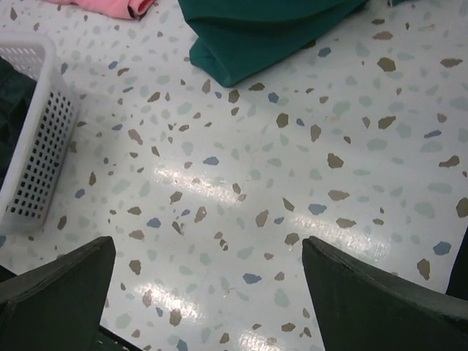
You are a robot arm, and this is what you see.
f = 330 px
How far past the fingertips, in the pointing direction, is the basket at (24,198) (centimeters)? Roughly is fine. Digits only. 17
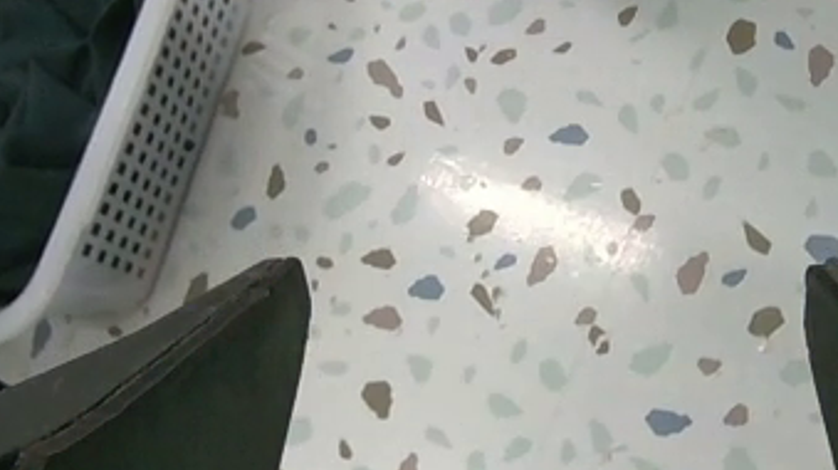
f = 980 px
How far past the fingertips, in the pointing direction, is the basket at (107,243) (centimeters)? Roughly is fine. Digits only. 19
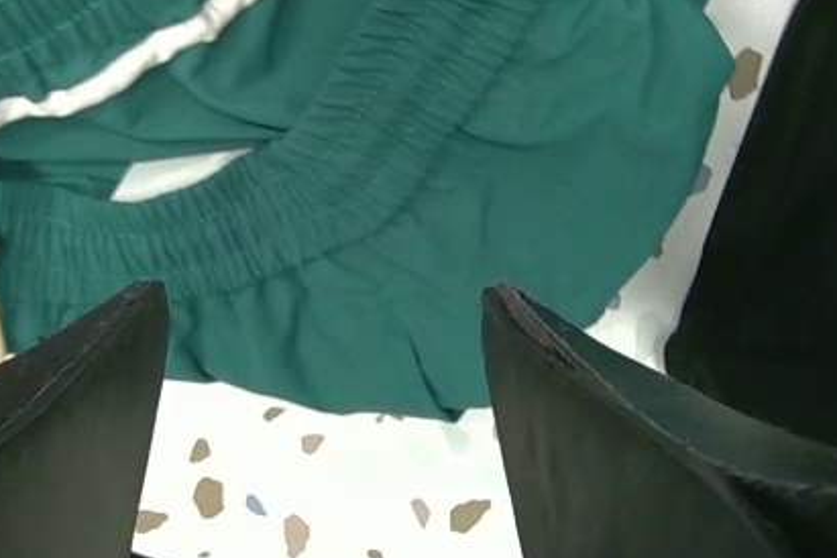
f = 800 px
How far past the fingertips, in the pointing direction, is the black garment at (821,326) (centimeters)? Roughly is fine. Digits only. 6
